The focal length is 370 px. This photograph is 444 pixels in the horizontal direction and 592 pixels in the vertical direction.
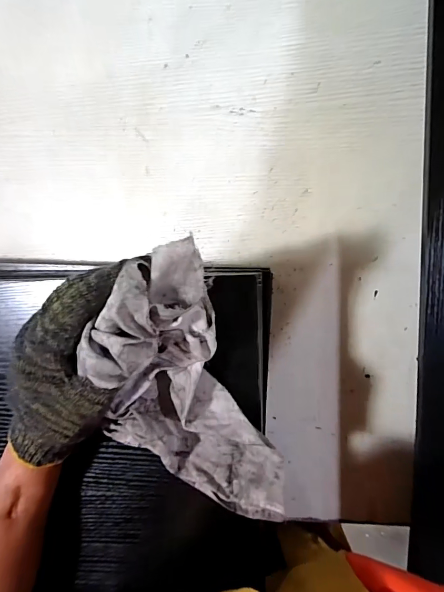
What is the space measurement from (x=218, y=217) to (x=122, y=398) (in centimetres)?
24.7

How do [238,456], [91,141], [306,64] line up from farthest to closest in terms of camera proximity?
[91,141], [306,64], [238,456]

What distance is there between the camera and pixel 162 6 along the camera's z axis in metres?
0.418

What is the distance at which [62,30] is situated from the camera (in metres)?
0.443

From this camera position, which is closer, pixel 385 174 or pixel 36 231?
pixel 385 174

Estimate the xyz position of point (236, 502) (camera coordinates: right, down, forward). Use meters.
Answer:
(0.013, 0.167, 0.298)

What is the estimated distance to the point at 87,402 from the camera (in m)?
0.235

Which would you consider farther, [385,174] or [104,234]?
[104,234]

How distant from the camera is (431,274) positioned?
0.341 meters

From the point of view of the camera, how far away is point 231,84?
1.366ft

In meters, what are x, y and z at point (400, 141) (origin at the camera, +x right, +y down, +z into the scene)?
(0.195, -0.168, 0.393)

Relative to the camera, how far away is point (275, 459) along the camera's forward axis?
0.293 metres

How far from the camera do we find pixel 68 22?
44.1cm

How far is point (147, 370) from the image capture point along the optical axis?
0.262 m

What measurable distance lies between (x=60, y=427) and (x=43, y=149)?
1.178 feet

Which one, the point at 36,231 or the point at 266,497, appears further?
the point at 36,231

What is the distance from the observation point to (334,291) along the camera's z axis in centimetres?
42.5

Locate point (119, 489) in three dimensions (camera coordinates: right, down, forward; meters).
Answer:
(-0.087, 0.165, 0.319)

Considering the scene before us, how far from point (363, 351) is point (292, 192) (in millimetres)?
205

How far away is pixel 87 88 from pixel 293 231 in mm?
295

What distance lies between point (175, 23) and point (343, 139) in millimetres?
229

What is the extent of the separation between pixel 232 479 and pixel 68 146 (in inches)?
16.23

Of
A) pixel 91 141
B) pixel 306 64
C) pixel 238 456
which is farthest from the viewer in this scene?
pixel 91 141
